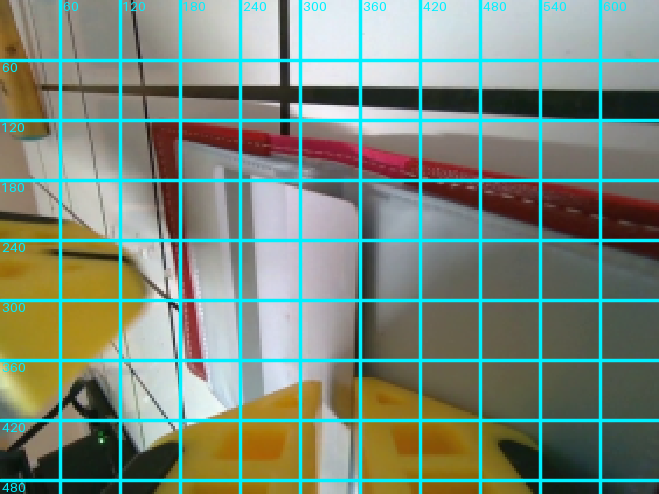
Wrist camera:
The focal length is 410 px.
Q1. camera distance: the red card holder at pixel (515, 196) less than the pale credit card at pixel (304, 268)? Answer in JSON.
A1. {"estimate": true}

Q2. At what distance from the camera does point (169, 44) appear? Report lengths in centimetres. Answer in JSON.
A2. {"estimate_cm": 14.4}

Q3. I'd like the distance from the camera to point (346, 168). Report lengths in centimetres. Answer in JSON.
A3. {"estimate_cm": 8.4}

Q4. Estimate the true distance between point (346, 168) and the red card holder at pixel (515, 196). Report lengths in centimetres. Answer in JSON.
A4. {"estimate_cm": 3.5}

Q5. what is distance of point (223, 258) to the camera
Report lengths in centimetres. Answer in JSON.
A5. {"estimate_cm": 12.2}

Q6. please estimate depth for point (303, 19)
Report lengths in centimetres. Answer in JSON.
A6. {"estimate_cm": 9.3}

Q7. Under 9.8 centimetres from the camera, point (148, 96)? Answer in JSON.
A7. {"estimate": false}

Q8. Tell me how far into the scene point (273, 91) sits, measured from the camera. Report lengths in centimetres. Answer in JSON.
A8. {"estimate_cm": 10.7}

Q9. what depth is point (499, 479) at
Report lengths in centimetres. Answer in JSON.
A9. {"estimate_cm": 5.4}

